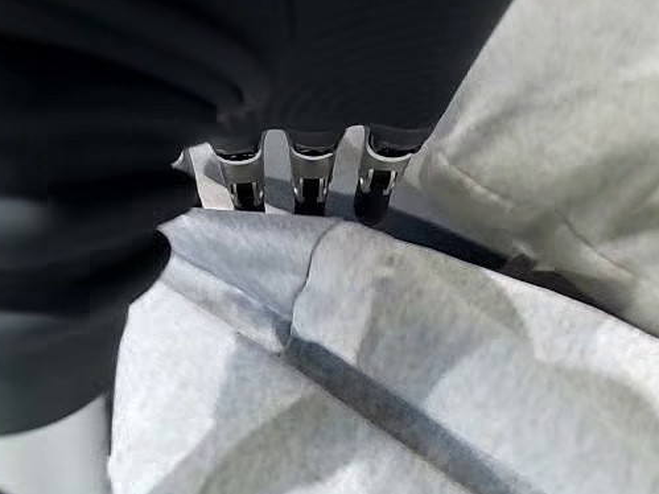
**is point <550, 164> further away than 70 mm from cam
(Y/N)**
Y.

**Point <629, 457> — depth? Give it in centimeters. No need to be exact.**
Point <629, 457> lies at roughly 11 cm from the camera.

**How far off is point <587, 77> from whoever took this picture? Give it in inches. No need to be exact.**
Point <587, 77> is at a depth of 5 in.

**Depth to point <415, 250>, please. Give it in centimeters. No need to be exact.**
The distance between the lens and point <415, 250> is 14 cm.

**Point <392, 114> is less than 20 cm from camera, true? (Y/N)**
Y.

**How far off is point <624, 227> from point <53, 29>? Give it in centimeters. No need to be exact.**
The estimated distance from point <624, 227> to point <53, 29> is 16 cm.

